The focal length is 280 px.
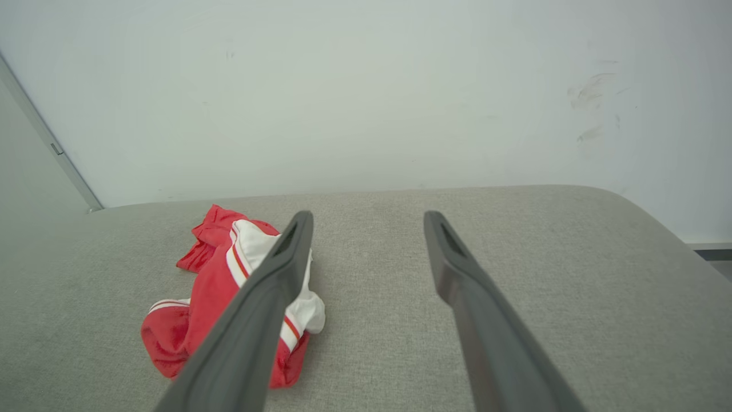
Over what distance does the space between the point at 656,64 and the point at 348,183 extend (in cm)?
66.8

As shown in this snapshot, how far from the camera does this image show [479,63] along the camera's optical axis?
53.5 centimetres

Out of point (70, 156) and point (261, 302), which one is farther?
point (70, 156)

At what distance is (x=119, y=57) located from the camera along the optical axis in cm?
62.4

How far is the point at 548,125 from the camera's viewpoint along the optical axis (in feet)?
1.88

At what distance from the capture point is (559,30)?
1.605 feet

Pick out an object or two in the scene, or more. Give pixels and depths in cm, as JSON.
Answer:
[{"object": "garment", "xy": [217, 297], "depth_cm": 23.2}]

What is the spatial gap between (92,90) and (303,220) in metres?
0.93

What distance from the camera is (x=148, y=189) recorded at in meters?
0.83

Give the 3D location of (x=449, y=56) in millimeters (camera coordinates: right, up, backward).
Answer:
(165, 286, -537)

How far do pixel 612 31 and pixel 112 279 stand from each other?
0.90 metres

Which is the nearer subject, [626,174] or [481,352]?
[481,352]

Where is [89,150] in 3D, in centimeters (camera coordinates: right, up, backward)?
(-80.8, 15.4, -78.2)

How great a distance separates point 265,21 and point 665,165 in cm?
90.7

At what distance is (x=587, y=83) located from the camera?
1.718 feet

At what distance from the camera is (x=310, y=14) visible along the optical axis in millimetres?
533

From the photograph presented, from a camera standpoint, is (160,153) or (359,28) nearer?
(359,28)

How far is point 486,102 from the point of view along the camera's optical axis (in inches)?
22.44
